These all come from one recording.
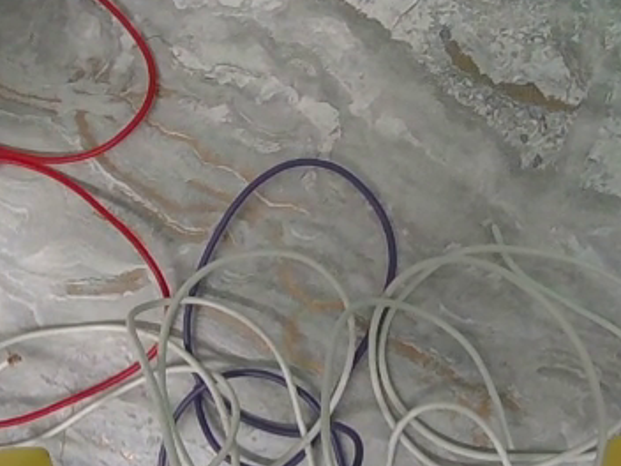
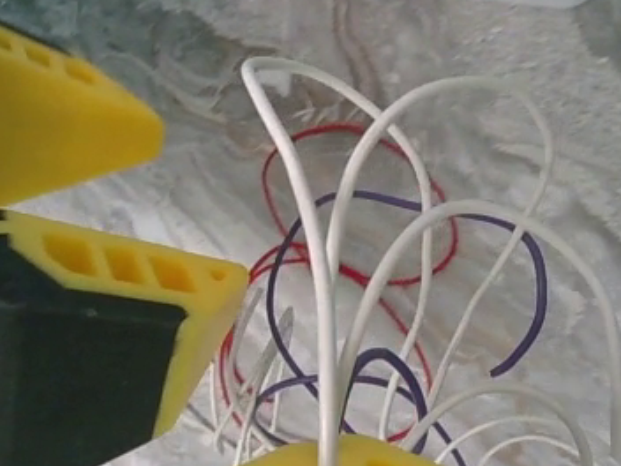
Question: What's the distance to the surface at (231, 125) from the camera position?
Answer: It's 32.2 cm away.

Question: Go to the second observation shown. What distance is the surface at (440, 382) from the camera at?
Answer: Approximately 26.0 cm.

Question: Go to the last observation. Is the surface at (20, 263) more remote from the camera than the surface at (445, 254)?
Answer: No.

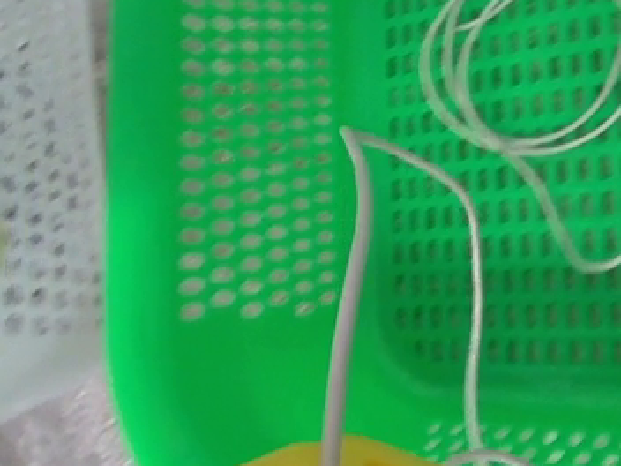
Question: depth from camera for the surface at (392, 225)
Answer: That's 25.2 cm.

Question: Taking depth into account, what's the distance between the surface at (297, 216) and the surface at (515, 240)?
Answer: I get 7.4 cm.

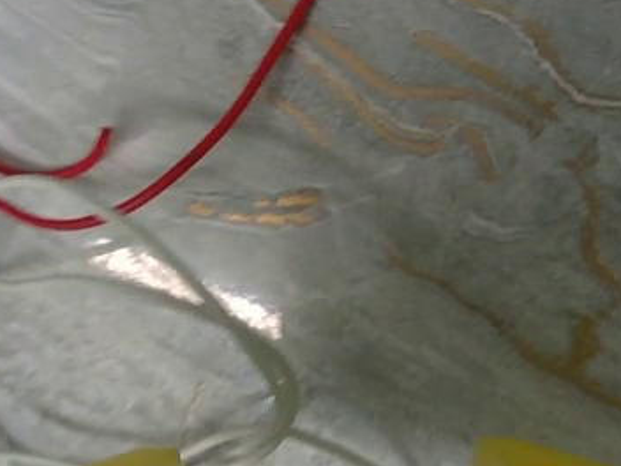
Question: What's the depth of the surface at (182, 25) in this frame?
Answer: About 10.6 cm.

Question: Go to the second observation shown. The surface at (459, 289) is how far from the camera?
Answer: Looks like 26.9 cm.

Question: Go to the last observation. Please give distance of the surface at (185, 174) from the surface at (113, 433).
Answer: About 5.2 cm, straight-line.

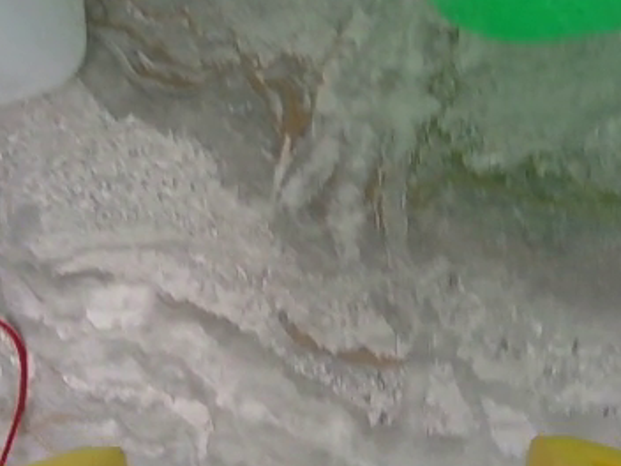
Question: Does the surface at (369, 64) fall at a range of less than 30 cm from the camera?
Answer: Yes.

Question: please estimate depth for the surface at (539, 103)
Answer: 20.2 cm or so.

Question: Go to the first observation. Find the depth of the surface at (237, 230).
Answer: 18.5 cm from the camera.

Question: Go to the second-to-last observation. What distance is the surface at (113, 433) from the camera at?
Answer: Close to 12.9 cm.

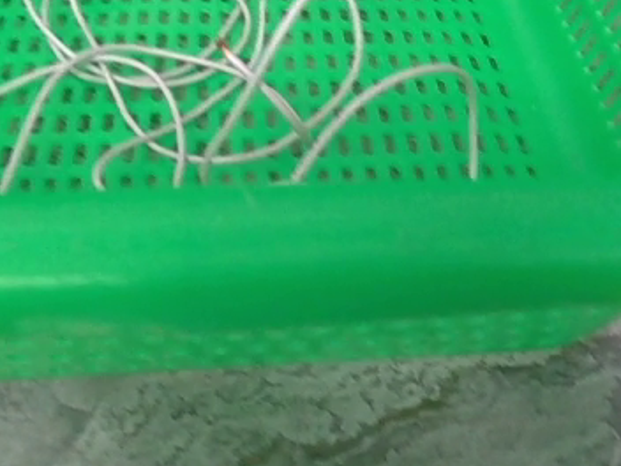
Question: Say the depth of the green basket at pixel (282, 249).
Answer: Close to 6.4 cm.

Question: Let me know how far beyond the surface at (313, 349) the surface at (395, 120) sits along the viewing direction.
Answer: The surface at (395, 120) is farther by 5.8 cm.

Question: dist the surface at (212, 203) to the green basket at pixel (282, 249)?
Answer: That's roughly 0.8 cm.

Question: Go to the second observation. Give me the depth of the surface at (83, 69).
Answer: Its depth is about 20.5 cm.

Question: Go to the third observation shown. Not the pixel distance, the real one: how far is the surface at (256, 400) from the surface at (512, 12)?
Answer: I get 15.6 cm.

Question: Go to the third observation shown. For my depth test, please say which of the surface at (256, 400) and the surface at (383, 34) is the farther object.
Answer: Probably the surface at (383, 34).

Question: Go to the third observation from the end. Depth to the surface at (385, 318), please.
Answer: Maybe 10.6 cm.

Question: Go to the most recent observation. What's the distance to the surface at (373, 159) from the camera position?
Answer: Looks like 19.2 cm.

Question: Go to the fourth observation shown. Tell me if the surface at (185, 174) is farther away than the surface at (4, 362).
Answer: No.

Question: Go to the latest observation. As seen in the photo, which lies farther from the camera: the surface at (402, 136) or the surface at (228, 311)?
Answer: It would be the surface at (402, 136).

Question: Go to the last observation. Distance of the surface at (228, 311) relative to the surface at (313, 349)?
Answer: Just about 8.1 cm.

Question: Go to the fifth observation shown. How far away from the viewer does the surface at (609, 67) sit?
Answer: Estimated at 19.9 cm.

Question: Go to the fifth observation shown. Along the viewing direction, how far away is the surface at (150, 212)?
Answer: The camera is 22.8 cm from the surface at (150, 212).

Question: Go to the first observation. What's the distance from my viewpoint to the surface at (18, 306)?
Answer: Looks like 19.4 cm.

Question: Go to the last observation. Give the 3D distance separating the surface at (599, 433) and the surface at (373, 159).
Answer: The distance is about 8.9 cm.

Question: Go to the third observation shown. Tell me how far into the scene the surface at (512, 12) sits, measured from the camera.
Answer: Maybe 23.7 cm.

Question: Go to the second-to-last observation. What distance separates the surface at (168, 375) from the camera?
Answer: Close to 21.3 cm.

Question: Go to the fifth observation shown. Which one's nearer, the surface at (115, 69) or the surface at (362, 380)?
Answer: The surface at (362, 380) is in front.

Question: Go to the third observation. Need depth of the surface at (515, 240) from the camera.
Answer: It's 22.9 cm away.

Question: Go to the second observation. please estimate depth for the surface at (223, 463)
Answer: It's roughly 27.5 cm from the lens.

